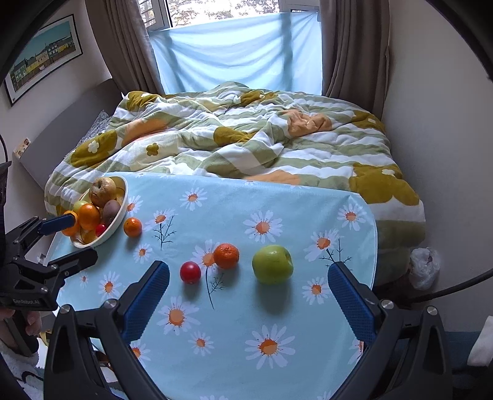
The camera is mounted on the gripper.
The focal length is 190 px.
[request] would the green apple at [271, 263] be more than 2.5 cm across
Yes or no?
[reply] Yes
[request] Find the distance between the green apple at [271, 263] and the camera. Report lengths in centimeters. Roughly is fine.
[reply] Roughly 22 cm
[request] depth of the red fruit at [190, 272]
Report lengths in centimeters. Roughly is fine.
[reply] Roughly 24 cm
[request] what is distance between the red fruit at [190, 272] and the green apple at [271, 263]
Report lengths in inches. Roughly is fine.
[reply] Roughly 4 in
